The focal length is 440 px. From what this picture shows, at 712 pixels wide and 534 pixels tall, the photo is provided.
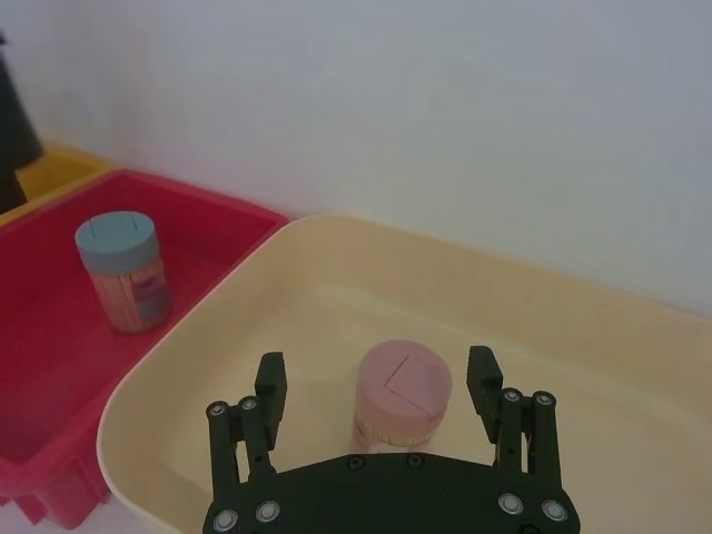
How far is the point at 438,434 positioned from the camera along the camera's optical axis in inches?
11.42

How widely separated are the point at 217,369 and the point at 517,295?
0.220m

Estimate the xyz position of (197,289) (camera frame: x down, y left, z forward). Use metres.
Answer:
(0.019, 0.135, 0.366)

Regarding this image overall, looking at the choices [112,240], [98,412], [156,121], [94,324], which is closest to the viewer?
[98,412]

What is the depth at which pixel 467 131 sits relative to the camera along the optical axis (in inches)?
11.20

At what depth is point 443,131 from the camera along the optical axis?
29.1 cm

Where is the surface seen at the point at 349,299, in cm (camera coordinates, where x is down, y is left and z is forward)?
(2.8, 0.7, 37.3)

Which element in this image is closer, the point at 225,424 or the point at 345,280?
the point at 225,424

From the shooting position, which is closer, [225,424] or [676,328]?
[225,424]

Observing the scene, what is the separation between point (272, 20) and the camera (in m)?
0.289

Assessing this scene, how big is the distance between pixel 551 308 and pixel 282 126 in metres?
0.243

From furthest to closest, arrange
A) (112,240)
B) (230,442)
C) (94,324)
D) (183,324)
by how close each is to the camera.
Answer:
(94,324) → (112,240) → (183,324) → (230,442)

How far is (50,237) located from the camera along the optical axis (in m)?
0.336

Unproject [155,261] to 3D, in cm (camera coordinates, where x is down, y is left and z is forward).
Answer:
(-0.3, 14.3, 30.6)

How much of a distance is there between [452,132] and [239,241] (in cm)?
19.5

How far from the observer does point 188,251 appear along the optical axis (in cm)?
39.8

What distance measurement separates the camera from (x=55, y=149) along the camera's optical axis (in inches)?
15.81

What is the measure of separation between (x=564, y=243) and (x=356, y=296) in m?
0.167

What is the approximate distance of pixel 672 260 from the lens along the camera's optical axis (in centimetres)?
28.1

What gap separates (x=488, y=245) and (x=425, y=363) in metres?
0.133

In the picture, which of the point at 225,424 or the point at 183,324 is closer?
the point at 225,424

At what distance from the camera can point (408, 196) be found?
0.327m

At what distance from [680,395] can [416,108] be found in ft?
0.896
